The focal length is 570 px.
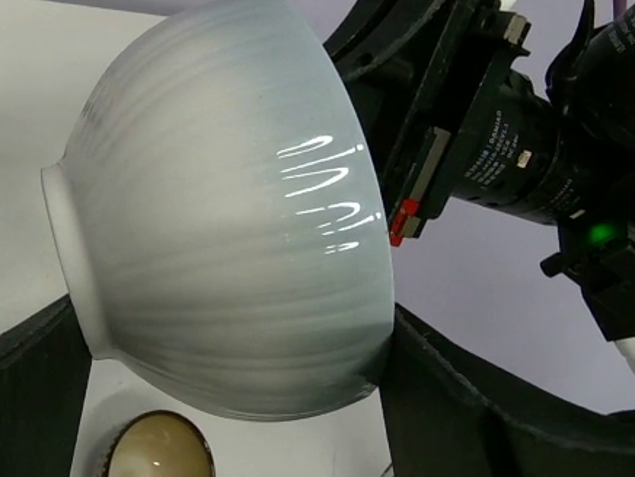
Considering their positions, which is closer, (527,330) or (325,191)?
(325,191)

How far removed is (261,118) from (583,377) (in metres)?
0.831

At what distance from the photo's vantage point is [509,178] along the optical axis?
9.94 inches

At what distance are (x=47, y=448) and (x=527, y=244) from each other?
2.589 ft

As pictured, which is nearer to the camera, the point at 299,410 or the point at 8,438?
the point at 8,438

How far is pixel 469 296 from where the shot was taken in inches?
34.34

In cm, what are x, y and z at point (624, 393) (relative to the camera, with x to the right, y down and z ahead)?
(40.8, 20.7, 79.8)

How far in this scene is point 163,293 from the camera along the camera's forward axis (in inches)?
4.40

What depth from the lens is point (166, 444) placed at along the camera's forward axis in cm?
50.4

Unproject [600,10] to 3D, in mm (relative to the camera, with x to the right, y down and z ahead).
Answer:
(338, -272, 715)

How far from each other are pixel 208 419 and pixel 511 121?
0.462 m

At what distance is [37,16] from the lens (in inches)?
23.19

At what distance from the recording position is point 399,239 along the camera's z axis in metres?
0.227

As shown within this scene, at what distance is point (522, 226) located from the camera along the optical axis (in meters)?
0.815

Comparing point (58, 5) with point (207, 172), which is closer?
point (207, 172)

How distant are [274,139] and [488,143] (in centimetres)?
15.0

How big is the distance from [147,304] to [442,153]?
140mm

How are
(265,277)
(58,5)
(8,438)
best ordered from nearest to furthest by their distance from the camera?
1. (8,438)
2. (265,277)
3. (58,5)

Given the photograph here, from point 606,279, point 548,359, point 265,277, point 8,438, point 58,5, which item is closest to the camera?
point 8,438

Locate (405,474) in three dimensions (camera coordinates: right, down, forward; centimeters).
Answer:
(1.8, 5.0, 12.2)

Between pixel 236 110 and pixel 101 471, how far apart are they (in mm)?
407

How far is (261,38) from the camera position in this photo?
0.377 feet

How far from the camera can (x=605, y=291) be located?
28.8cm
